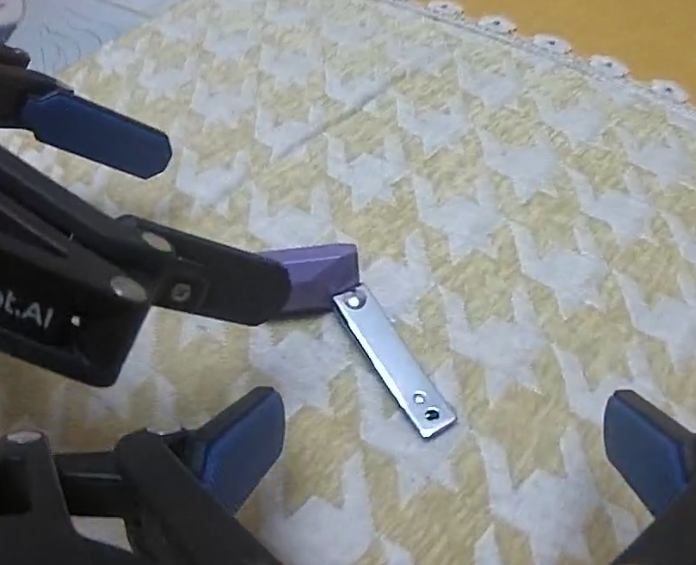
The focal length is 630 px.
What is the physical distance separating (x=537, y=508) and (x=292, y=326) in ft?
0.333

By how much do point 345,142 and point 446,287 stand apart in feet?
0.300

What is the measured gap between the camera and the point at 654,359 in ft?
0.668

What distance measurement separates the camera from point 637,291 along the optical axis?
0.222 metres

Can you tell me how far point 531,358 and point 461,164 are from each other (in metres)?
0.099

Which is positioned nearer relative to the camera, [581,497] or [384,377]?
[581,497]

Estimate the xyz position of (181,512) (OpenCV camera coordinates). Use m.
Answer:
(-0.021, 0.028, 0.073)

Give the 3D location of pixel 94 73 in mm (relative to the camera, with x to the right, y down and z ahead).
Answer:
(-149, -116, 335)

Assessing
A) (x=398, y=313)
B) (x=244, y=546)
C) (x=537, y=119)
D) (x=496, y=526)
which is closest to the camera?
(x=244, y=546)

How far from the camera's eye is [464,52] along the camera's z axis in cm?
32.5

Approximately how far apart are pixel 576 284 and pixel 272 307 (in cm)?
12.0

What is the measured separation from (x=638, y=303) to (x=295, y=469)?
0.136 meters

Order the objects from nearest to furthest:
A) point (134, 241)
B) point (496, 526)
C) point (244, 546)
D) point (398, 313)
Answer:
point (244, 546)
point (134, 241)
point (496, 526)
point (398, 313)

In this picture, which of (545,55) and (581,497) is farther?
(545,55)

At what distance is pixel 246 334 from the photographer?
0.726 feet

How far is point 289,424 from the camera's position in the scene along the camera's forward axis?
0.653ft

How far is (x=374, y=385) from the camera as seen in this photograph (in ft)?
0.675

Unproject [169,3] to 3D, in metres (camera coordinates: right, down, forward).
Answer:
(-0.125, -0.183, 0.390)

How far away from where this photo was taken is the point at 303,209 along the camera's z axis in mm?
258

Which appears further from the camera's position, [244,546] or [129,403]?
[129,403]

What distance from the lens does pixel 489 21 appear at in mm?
345

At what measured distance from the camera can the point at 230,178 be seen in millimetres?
271

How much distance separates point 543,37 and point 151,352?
0.268 metres
